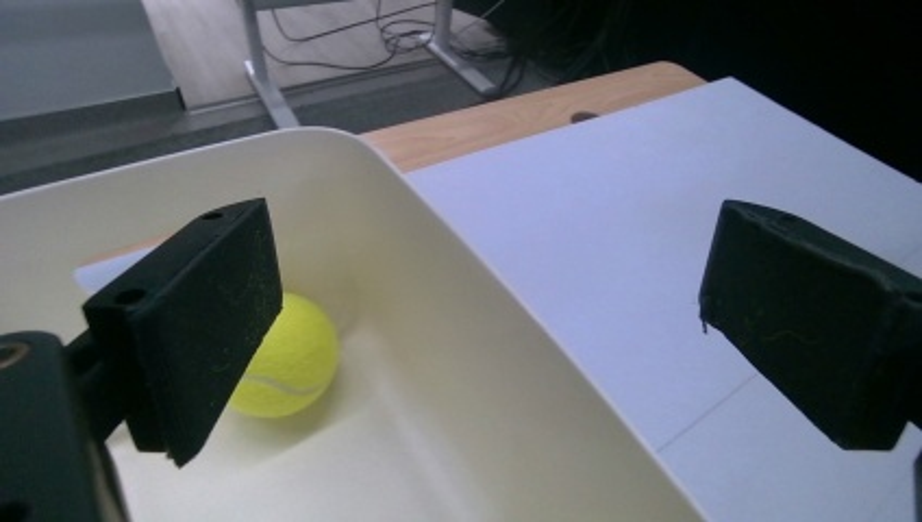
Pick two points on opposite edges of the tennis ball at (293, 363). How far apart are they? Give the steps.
True span ≈ 6.2 cm
Endpoints: (267, 416), (321, 309)
Span in the image = √((321 − 267)² + (416 − 309)²) = 120 px
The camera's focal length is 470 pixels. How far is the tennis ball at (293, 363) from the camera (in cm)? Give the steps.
Depth = focal length × true span / span in the image = 470 × 6.2 / 120 = 24.3 cm
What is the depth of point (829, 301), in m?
0.067
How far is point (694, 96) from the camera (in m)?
0.612
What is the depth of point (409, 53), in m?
2.079
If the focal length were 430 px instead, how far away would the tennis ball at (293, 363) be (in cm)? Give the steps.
Depth = focal length × true span / span in the image = 430 × 6.2 / 120 = 22.2 cm
